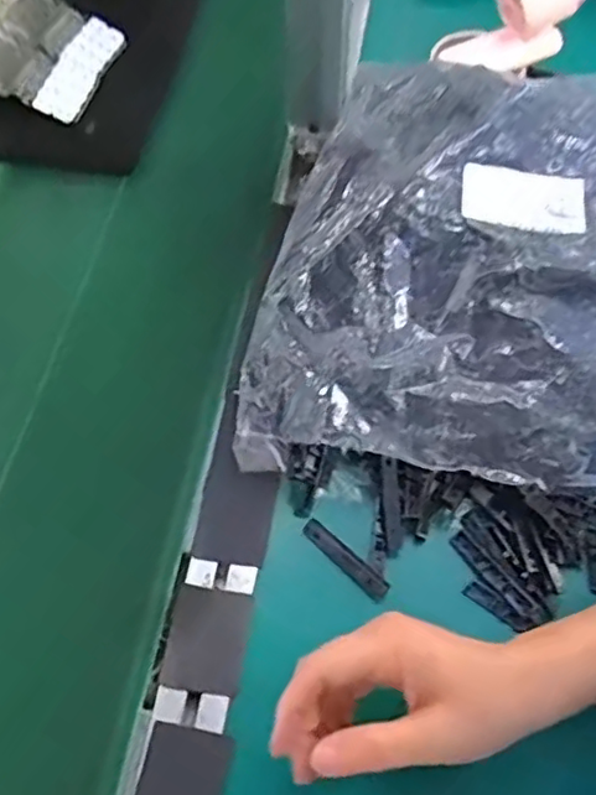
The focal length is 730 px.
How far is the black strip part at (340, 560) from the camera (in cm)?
44.6
